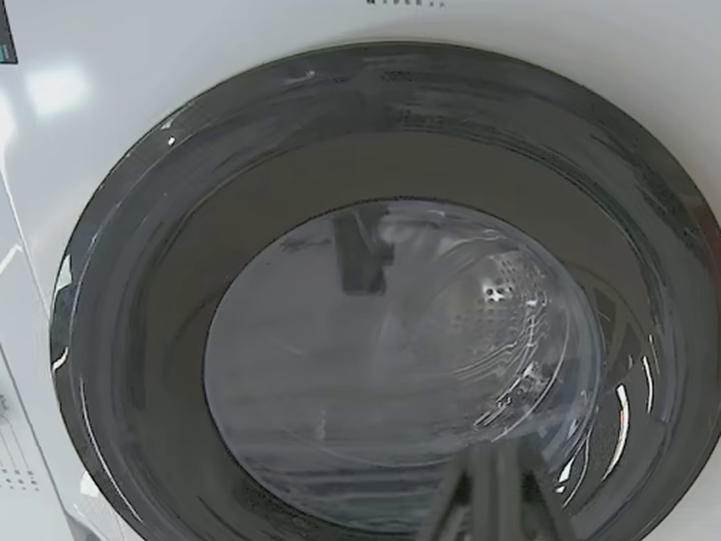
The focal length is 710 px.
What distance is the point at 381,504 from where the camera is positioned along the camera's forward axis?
629 mm

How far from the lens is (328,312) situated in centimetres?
56.9

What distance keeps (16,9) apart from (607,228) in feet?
1.32

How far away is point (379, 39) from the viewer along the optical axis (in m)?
0.48

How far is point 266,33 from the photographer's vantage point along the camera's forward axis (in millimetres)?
487

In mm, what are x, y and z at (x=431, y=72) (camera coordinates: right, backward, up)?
(45, -457, 119)

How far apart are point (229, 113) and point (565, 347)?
0.29 metres

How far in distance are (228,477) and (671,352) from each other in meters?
0.38

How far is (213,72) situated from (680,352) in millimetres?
378

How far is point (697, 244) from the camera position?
47.8 centimetres

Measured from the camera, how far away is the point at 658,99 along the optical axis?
484mm

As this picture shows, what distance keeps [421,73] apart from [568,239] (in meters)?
0.15

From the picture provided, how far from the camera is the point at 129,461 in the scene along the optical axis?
1.933 feet

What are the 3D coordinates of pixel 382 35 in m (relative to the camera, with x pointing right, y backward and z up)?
(0.017, -0.479, 0.146)

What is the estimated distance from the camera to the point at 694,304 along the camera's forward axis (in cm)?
49.2

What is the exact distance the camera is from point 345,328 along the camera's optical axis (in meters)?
0.57

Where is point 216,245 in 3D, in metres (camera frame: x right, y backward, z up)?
(-0.095, -0.514, 0.015)

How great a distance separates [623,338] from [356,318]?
0.21 meters
